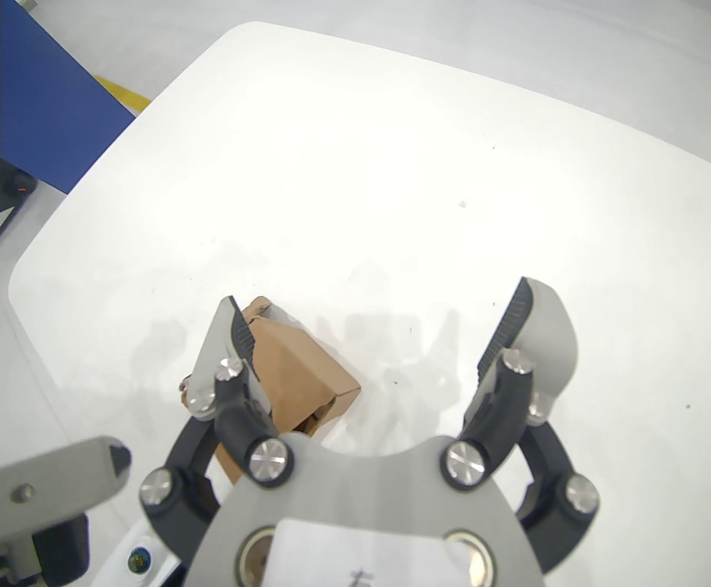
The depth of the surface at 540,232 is 26 cm.
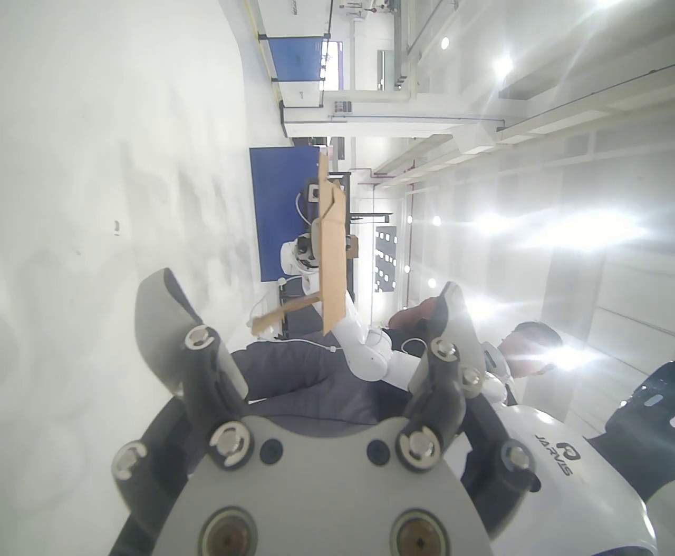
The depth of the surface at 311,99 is 567 cm.
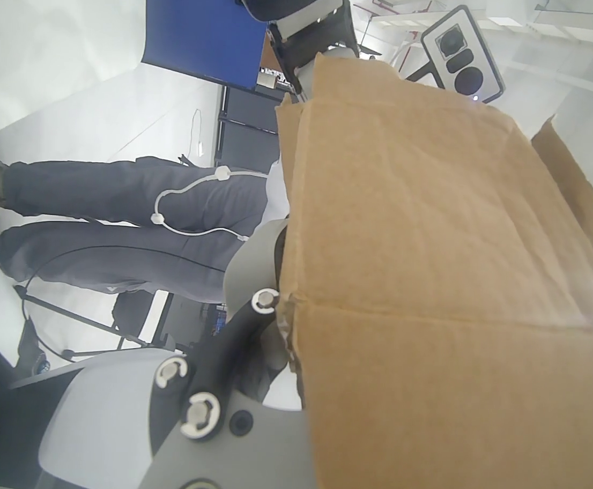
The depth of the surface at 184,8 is 43 cm.
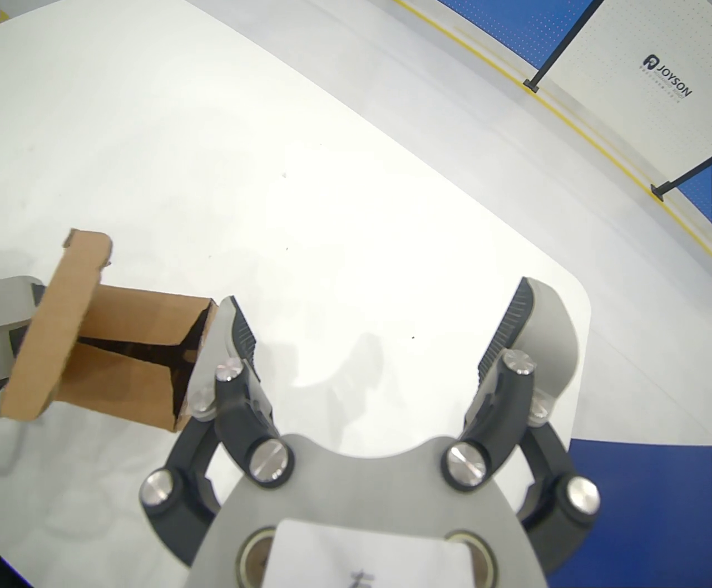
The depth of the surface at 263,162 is 34 cm.
